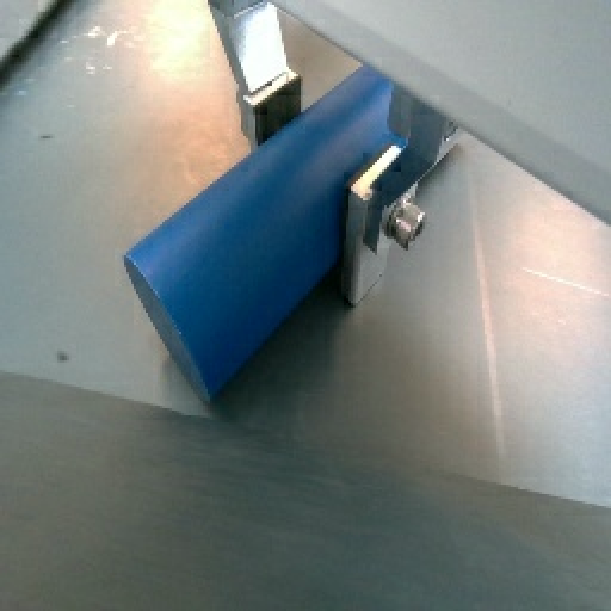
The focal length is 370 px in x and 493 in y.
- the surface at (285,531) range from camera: 71 mm
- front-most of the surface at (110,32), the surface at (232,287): The surface at (232,287)
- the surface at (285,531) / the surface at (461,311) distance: 95 mm
